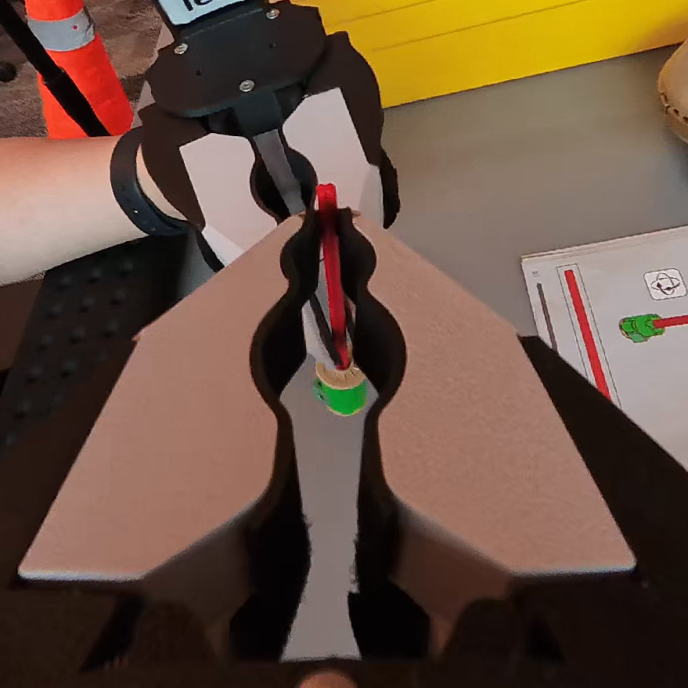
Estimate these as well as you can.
How far back from the lens is the surface at (41, 462)?
Options: 7.8 cm | 5.4 cm
7.8 cm

distance camera the surface at (660, 131)
Options: 34.9 cm | 57.8 cm | 21.0 cm
34.9 cm

Measure the surface at (570, 591) to the surface at (660, 131), straight line.
Options: 3.5 cm | 35.5 cm | 16.4 cm | 7.6 cm
35.5 cm

How far from the camera would you say the surface at (686, 561) is?
Options: 6.9 cm | 22.9 cm | 41.9 cm | 12.5 cm
6.9 cm

Check: the surface at (38, 534) nearer than 4.5 cm to camera?
Options: No | Yes
No

